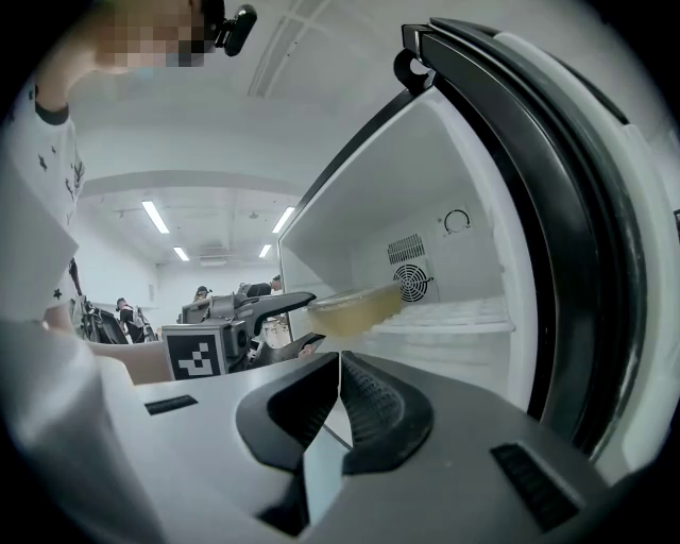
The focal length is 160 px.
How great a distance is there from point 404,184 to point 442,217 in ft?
0.379

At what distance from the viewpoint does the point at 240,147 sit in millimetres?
1033

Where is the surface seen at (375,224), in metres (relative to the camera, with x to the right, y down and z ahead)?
(0.067, -0.095, 0.322)

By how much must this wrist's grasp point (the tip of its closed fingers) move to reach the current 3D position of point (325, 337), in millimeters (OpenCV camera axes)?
(-16, 36, 98)

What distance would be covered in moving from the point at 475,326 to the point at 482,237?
0.184m

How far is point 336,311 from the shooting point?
0.195 m

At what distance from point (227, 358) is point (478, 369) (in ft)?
1.205

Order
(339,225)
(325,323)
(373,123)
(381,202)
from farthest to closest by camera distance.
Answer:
(339,225)
(381,202)
(325,323)
(373,123)

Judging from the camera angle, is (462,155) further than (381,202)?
No

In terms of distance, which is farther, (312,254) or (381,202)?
(312,254)

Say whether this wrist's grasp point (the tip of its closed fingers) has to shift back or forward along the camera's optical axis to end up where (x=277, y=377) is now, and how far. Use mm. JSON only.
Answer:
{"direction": "back", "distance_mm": 39}

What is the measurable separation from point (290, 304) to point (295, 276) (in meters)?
0.160

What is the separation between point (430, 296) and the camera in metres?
0.280

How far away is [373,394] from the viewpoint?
0.225ft

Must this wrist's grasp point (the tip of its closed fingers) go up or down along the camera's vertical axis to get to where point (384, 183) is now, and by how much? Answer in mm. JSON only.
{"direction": "up", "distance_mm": 170}

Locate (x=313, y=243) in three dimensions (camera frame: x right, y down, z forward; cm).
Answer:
(-6.9, -6.3, 37.0)

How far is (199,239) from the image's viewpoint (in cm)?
310.5

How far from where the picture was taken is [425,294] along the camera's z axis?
11.37 inches

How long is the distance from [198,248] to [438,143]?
5173 millimetres

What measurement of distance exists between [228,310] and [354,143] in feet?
0.773

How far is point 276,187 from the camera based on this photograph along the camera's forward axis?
1.314 metres

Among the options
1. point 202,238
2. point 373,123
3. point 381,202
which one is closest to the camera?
point 373,123

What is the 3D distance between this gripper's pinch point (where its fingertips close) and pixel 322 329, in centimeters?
10.4

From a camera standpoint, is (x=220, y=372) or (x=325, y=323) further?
(x=325, y=323)

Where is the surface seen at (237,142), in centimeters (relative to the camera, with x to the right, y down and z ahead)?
(-91.1, -110.0, 101.3)

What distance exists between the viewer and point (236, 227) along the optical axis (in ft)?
10.437

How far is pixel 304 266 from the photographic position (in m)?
0.368
